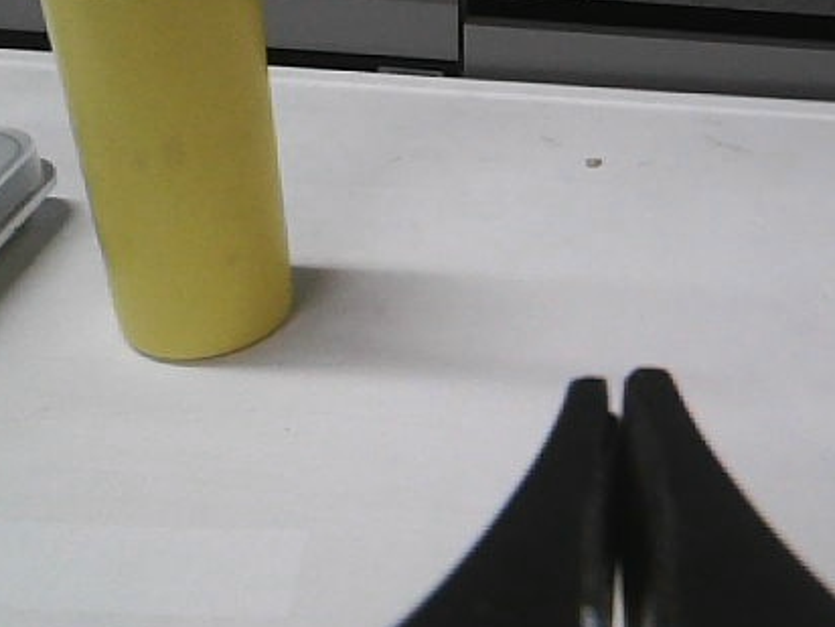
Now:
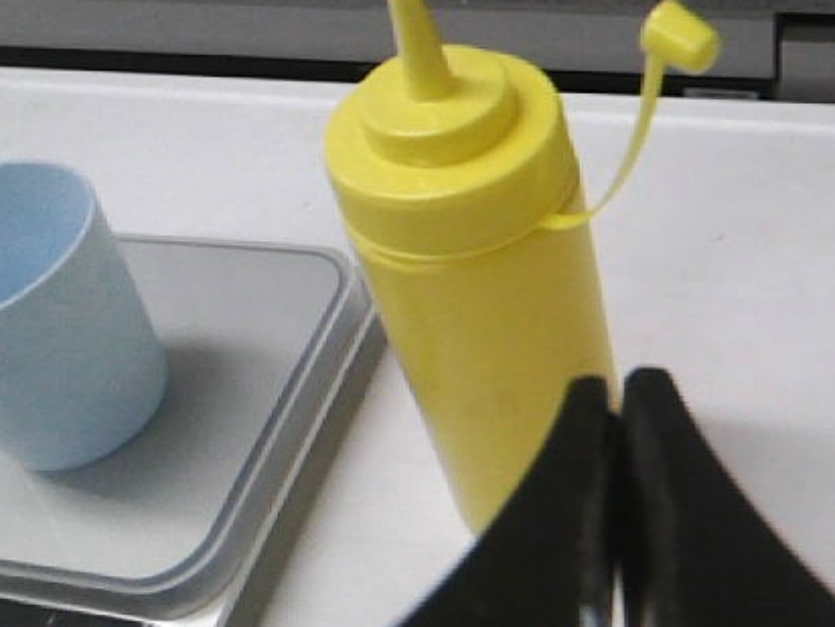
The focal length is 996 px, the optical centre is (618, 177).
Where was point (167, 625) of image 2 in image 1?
out of view
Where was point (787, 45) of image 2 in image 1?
[469, 28]
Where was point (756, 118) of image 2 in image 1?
[439, 87]
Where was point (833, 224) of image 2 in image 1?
[497, 151]
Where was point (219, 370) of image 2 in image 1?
out of view
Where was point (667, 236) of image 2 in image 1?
[351, 157]
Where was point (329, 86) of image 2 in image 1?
[25, 49]
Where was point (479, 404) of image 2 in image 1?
[148, 155]
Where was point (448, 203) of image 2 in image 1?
out of view
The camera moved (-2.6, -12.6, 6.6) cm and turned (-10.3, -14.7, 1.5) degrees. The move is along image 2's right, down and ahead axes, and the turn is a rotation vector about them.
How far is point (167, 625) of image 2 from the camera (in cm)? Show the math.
Same point in image 1: out of view, so can't triangulate
Estimated depth ≈ 30.8 cm
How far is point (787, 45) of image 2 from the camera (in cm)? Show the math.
Same point in image 1: (469, 28)
Lens distortion: small
Corrected for the turn = (469, 28) rotated by (10.3, 14.7, -1.5) degrees = (719, -161)
Disparity in y = -161 − 45 = -206 px
Pixels from centre = -161 − 177 = -338 px
Depth = (focal length × move down − pixels from centre × move ahead) ÷ disparity = (996 × (-12.6) − (-338) × 6.6) ÷ (-206) = (-12549.6 − (-2230.8)) ÷ (-206) = -10318.8 ÷ (-206) = 50.1 cm
